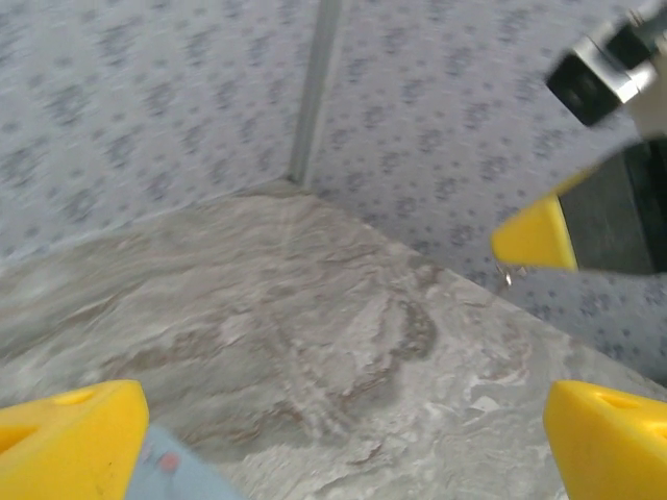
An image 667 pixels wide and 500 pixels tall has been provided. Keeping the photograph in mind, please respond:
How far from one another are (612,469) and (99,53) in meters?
0.557

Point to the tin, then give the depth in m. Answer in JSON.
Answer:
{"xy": [172, 469], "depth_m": 0.251}

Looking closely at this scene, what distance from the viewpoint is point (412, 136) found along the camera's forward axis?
696 mm

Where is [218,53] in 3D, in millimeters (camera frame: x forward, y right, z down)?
(584, -162, -282)

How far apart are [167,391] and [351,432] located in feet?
0.583

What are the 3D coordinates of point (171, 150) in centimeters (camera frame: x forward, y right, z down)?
(59.8, -23.5, -14.6)

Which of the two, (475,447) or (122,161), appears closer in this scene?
(475,447)

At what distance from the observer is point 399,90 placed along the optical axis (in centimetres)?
68.2

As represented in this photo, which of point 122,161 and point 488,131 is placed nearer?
point 122,161

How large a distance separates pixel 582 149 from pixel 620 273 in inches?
18.76

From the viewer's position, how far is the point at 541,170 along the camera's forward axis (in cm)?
59.4

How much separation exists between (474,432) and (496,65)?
0.492 m

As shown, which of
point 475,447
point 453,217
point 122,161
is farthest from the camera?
point 453,217

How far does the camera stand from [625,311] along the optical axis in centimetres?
58.6

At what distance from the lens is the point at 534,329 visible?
0.601m

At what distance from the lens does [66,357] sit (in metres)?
0.376

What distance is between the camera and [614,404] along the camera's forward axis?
0.078m

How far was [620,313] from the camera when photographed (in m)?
0.590
